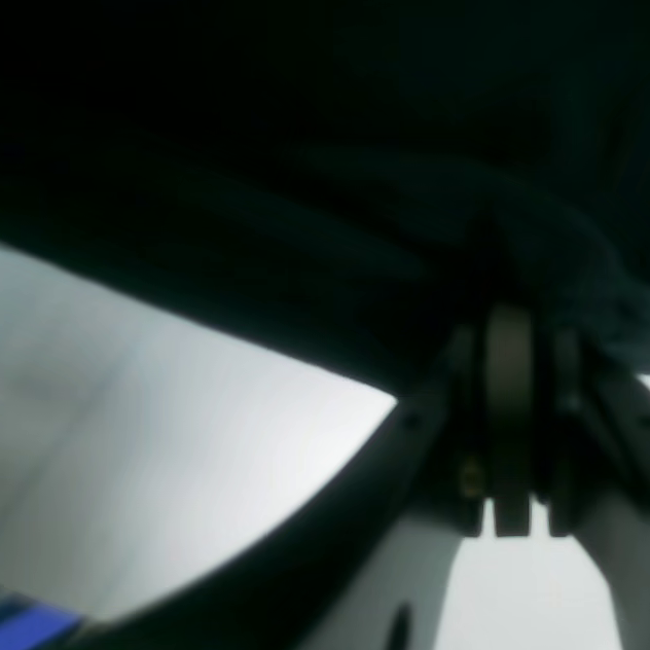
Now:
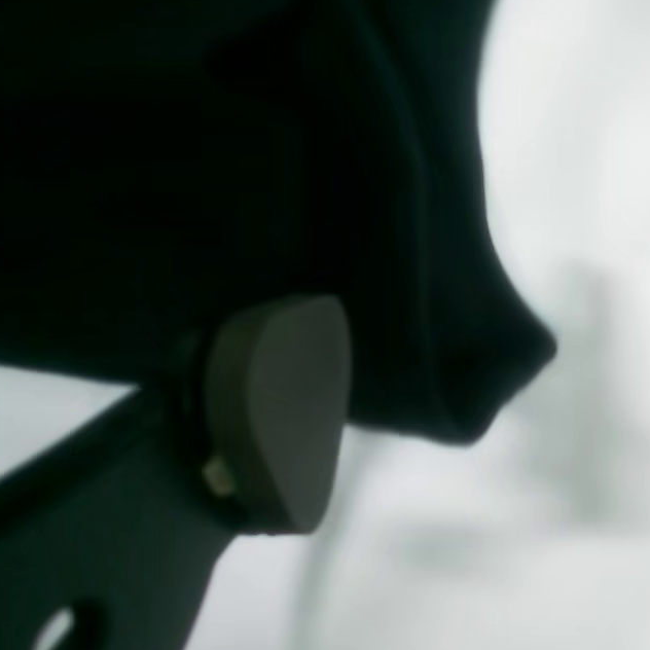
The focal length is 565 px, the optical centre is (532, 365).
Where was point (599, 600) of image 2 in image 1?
[557, 597]
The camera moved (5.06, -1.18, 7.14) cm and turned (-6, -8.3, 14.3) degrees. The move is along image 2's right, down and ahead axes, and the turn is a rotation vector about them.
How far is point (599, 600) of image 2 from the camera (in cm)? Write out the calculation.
Same point in image 1: (557, 597)
Lens distortion: small
Without the rotation = (557, 597) rotated by (6, 8.3, -14.3) degrees = (686, 512)
Shift in y = 512 - 600 = -88 px
Pixels from centre = 512 - 365 = 147 px
Depth = (focal length * move down - pixels from centre * move ahead) / shift = (565 * (-1.18) - 147 * 7.14) / (-88) = (-666.7 - 1049.58) / (-88) = -1716.28 / (-88) = 19.5 cm
